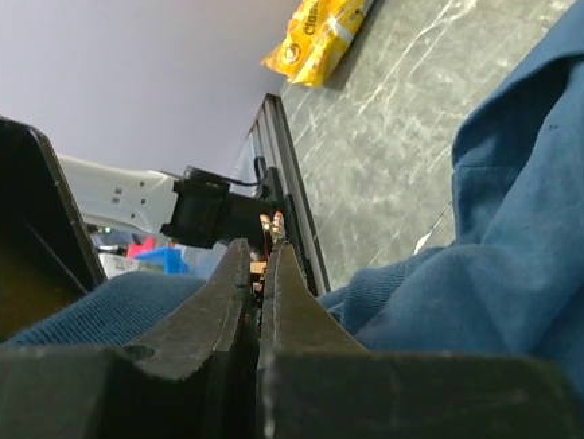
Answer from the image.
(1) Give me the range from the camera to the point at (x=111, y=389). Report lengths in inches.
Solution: 1.3 in
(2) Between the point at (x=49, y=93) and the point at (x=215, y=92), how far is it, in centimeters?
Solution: 26.1 cm
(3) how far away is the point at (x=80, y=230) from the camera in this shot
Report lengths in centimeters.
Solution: 10.9 cm
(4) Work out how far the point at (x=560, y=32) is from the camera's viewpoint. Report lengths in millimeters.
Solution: 218 mm
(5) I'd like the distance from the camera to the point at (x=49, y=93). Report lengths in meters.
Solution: 0.810 m
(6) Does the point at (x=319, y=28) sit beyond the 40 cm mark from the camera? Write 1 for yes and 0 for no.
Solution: 1
